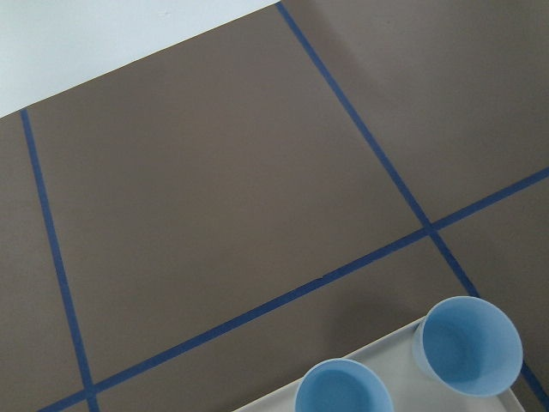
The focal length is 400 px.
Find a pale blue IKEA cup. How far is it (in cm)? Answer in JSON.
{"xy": [467, 347], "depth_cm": 37.4}
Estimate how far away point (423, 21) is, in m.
0.557
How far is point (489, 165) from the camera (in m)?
0.469
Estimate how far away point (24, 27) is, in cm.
76.6
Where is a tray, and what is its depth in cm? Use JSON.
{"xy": [414, 392], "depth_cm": 38.5}
